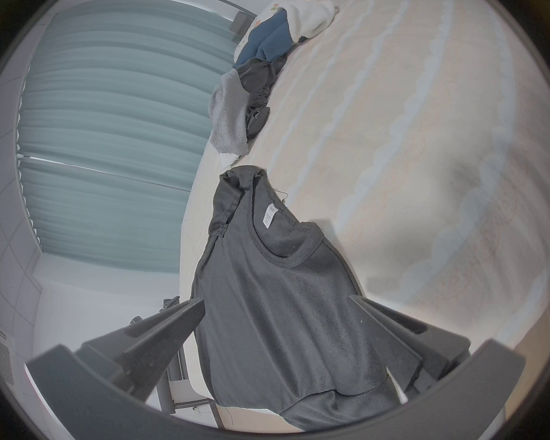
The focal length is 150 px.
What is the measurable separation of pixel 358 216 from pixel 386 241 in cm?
3.1

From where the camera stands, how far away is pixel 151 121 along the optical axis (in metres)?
0.99

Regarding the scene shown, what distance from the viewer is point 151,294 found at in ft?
6.08

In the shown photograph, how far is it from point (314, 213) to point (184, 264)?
978 millimetres

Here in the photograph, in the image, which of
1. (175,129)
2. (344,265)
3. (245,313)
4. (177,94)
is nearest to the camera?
(344,265)

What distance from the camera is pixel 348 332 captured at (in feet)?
0.32

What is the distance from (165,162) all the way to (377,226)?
1.75 meters

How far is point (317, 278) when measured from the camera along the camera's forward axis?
0.433ft

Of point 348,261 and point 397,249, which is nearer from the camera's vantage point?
point 397,249

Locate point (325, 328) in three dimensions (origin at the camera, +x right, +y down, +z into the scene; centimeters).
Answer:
(4.4, 9.3, 11.3)

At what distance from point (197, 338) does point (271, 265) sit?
0.47 meters

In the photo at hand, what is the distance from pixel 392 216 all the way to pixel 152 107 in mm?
1709

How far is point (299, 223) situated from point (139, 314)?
3.13m

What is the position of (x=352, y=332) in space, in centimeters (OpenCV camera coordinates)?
(6.1, 8.7, 9.6)

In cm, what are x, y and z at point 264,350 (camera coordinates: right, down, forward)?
(-1.2, 16.2, 15.8)

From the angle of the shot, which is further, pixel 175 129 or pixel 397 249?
pixel 175 129

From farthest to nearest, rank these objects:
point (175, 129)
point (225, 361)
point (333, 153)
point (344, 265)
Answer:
point (175, 129), point (225, 361), point (333, 153), point (344, 265)

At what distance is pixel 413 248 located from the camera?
8.1 centimetres

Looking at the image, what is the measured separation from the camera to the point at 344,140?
0.457ft

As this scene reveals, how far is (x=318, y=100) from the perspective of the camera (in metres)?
0.18

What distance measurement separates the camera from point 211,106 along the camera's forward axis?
31.1 centimetres

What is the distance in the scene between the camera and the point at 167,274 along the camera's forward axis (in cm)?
223.7

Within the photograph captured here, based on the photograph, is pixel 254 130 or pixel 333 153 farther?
pixel 254 130
